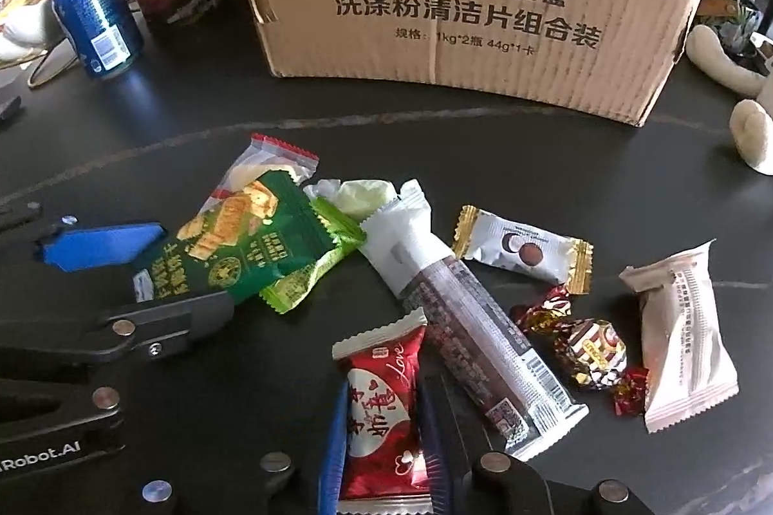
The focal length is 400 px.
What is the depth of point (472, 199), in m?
0.170
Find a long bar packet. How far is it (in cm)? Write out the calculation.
Location: (475, 325)
Edges: (437, 347), (496, 302)
Span in pixels = √((496 − 437)² + (347 − 302)²) = 74 px
Physical span ≈ 2.5 cm
Depth = focal length × physical span ÷ span in pixels = 400 × 2.5 ÷ 74 = 13.5 cm
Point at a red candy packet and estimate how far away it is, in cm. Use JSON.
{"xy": [381, 416], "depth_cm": 11.0}
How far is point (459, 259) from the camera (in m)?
0.144
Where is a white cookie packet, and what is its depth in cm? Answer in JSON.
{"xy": [526, 248], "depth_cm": 14.6}
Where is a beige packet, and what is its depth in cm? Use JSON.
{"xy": [681, 332], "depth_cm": 11.5}
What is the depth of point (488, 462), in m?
0.076
